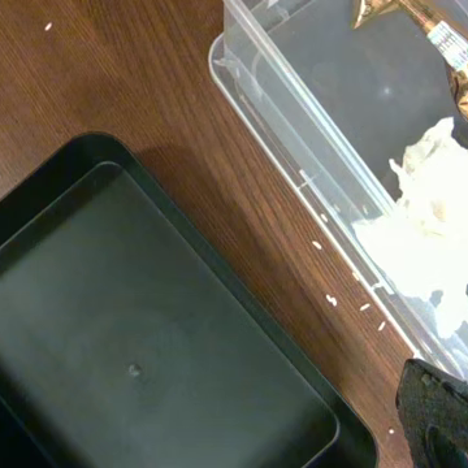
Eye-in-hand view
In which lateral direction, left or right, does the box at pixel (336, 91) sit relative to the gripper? right
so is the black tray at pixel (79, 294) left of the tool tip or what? yes
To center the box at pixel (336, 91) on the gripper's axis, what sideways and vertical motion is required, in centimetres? right by 10.0 centimetres, up by 3.2 centimetres
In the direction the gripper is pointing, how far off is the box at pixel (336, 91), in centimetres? 24.6 centimetres
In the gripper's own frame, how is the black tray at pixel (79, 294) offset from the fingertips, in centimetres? left by 8.2 centimetres, down by 9.5 centimetres, forward by 17.6 centimetres
